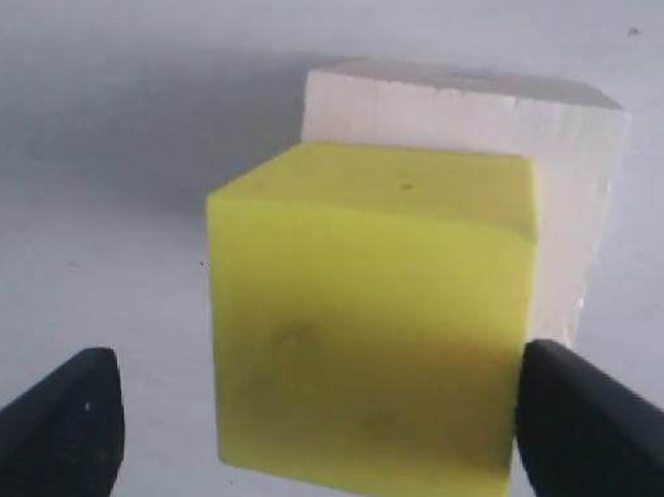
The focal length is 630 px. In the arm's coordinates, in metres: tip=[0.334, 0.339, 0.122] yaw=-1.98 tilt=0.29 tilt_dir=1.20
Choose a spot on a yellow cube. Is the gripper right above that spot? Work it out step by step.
Yellow cube: at (373, 330)
Going straight down, the gripper lands at: (327, 372)
Offset right in the picture ≈ 0.008 m
Offset up in the picture ≈ 0.011 m
Picture right, in the arm's axes = (cos(yaw), sin(yaw)) = (cos(-1.98), sin(-1.98)) = (-0.398, -0.917)
Picture up, in the arm's axes = (-sin(yaw), cos(yaw)) = (0.917, -0.398)
Move = offset right * picture right + offset up * picture up = 0.008 * (-0.398, -0.917) + 0.011 * (0.917, -0.398) = (0.007, -0.012) m
Goal = tip + move = (0.334, 0.339) + (0.007, -0.012) = (0.341, 0.327) m
Length of the move = sqrt(0.007^2 + (-0.012)^2) = 0.014 m
Lined up (within 0.02 m)? 0.014 < 0.02, so yes
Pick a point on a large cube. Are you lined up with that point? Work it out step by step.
Large cube: at (546, 174)
Going straight down, the gripper lands at: (327, 372)
Offset right in the picture ≈ 0.040 m
Offset up in the picture ≈ 0.027 m
Picture right, in the arm's axes = (cos(yaw), sin(yaw)) = (cos(-1.98), sin(-1.98)) = (-0.398, -0.917)
Picture up, in the arm's axes = (-sin(yaw), cos(yaw)) = (0.917, -0.398)
Move = offset right * picture right + offset up * picture up = 0.040 * (-0.398, -0.917) + 0.027 * (0.917, -0.398) = (0.009, -0.047) m
Goal = tip + move = (0.334, 0.339) + (0.009, -0.047) = (0.343, 0.292) m
Length of the move = sqrt(0.009^2 + (-0.047)^2) = 0.048 m
Lined up (within 0.02 m)? 0.048 >= 0.02, so no
